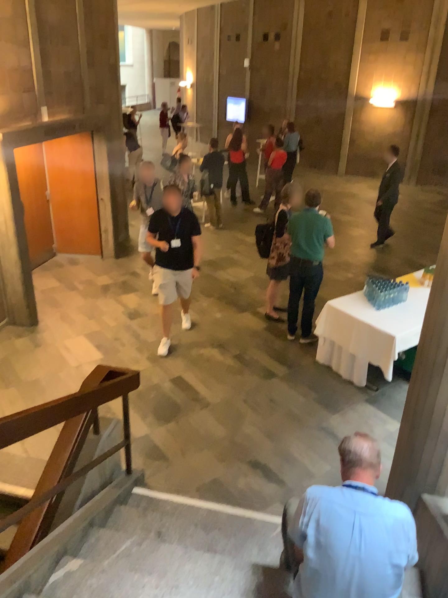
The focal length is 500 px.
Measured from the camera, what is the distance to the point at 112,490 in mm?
3367

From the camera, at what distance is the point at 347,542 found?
6.66 ft

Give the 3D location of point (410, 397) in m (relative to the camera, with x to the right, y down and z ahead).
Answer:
(1.16, 0.65, 3.08)

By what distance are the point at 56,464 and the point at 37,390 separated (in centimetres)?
202

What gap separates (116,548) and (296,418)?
89.1 inches

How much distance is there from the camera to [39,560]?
8.09ft

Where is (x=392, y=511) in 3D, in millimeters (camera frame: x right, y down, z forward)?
(714, 926, 2104)

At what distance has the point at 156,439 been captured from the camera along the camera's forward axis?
434 centimetres

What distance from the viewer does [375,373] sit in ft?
16.3

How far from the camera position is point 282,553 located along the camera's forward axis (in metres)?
2.24

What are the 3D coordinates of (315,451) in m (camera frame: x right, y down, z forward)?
(0.79, 1.35, 4.25)

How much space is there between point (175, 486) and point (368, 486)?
1993mm

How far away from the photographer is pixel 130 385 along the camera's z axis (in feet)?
11.1

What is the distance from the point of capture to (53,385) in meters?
4.69

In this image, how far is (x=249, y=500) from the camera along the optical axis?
12.2ft

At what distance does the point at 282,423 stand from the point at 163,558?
202 centimetres
